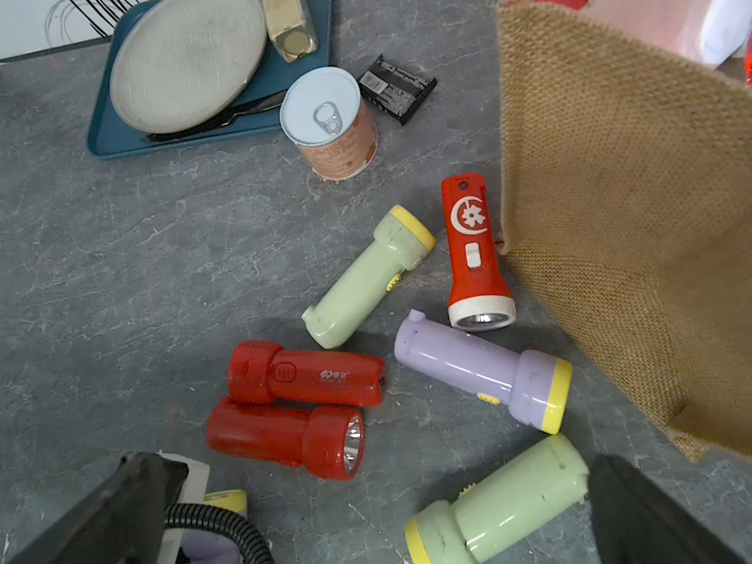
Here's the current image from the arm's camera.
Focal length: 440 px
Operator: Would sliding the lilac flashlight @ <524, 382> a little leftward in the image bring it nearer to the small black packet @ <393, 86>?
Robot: Yes
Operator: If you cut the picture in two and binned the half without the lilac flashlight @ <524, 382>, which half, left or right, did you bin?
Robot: Left
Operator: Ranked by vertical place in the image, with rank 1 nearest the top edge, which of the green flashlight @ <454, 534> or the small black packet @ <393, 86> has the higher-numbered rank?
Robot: The green flashlight
